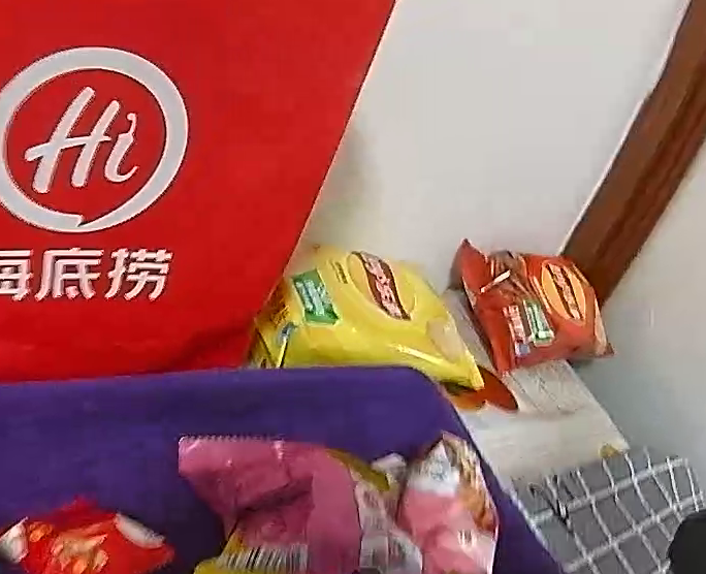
Point (629, 298) sits deeper in the scene than point (680, 483), by 146 millimetres.
Between point (98, 232) and point (436, 153), the one more in the foreground is point (98, 232).
Taking depth into account, point (378, 217) and point (65, 567) are 384 millimetres apart.
The distance from the camera to point (65, 567) is 203 millimetres.
The z-distance from the camera to point (687, 541) is 113 millimetres.
The distance from point (629, 298) to point (687, 541) is 637 millimetres.
